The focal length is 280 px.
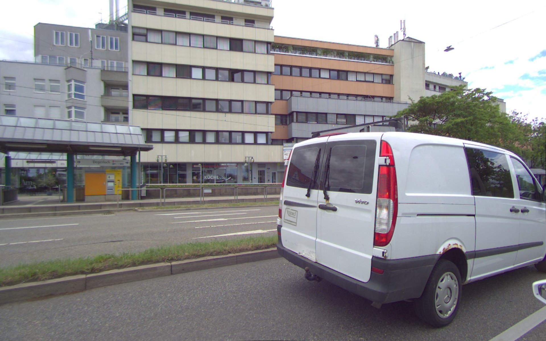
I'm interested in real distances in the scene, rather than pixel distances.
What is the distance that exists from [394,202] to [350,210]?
15.1 inches

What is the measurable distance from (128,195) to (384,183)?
19804mm

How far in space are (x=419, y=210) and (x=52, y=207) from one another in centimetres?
1764

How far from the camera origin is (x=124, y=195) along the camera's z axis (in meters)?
19.2

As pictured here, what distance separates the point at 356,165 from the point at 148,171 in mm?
36595

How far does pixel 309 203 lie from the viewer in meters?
2.78

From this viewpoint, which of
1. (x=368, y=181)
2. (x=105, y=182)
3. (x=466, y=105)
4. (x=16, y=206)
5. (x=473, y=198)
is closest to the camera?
(x=368, y=181)

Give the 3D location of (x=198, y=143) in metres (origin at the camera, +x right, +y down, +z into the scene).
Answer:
(-9.42, -3.39, 34.30)

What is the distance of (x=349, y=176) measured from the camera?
2394 mm

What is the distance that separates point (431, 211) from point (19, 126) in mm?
22072

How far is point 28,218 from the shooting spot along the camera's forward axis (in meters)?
10.4

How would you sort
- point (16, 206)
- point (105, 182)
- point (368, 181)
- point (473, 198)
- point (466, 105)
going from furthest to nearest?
point (466, 105), point (105, 182), point (16, 206), point (473, 198), point (368, 181)

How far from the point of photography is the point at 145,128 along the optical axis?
109 ft

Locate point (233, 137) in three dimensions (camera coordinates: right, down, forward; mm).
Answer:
(-5728, -4560, 38028)

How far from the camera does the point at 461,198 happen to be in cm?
294

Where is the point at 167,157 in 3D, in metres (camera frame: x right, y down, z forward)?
(-12.89, -1.74, 33.35)

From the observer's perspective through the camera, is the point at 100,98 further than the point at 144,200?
Yes

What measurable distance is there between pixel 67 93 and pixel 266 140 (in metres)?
24.0

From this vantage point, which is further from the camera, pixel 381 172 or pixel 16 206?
pixel 16 206

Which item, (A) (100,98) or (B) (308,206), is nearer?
(B) (308,206)

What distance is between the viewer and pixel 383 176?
238 cm

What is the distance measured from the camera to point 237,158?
3553 cm

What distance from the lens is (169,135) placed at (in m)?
34.0
